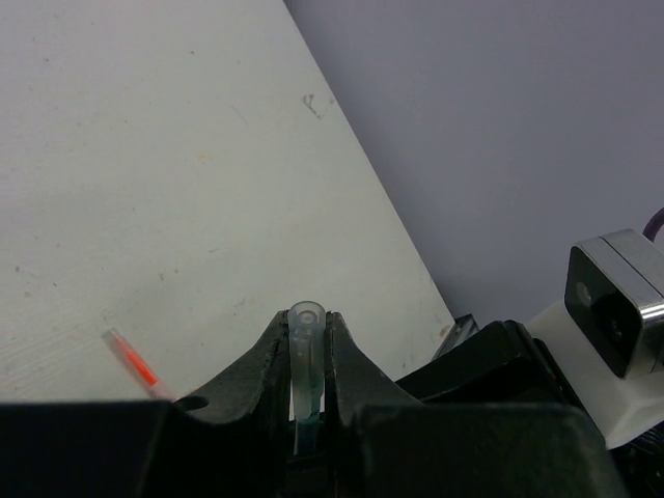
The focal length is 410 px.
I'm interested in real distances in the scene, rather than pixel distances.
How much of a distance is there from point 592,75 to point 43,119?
2.176ft

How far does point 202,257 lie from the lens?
386 millimetres

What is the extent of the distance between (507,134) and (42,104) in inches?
23.85

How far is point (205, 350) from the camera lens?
352 millimetres

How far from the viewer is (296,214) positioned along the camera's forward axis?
51.3 centimetres

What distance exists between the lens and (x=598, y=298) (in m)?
0.144

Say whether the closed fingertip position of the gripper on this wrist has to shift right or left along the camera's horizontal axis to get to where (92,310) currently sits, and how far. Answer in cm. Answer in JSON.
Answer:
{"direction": "left", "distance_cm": 17.4}

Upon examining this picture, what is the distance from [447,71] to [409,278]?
1.138 ft

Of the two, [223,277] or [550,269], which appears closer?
[223,277]

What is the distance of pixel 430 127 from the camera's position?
69.9 cm

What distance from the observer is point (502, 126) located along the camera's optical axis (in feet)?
2.107

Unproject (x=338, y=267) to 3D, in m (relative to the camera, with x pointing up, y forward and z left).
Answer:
(-0.020, 0.535, 0.000)

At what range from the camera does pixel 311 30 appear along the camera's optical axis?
2.496 ft

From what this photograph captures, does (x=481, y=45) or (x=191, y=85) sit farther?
(x=481, y=45)

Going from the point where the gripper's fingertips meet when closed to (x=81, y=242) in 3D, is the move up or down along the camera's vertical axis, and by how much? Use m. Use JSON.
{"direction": "up", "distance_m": 0.032}

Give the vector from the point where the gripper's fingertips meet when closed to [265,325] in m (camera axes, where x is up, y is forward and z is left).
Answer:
(-0.050, 0.262, 0.066)

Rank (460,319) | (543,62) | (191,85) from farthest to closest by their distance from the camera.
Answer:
(460,319) > (543,62) > (191,85)

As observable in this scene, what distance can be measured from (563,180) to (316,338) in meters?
0.618

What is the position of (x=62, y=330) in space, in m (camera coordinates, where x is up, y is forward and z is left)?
(-0.055, 0.279, 0.192)

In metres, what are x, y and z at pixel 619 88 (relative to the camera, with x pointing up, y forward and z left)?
(0.227, 0.556, -0.392)

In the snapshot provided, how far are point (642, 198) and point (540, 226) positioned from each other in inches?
5.53

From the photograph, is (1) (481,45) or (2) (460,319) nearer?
(1) (481,45)

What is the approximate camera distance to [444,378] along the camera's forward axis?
174mm

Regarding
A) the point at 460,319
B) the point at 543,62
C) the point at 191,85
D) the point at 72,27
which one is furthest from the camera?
the point at 460,319

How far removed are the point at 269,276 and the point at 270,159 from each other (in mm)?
165

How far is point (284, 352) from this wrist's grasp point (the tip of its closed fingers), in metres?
0.041

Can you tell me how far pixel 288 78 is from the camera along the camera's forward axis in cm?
62.7
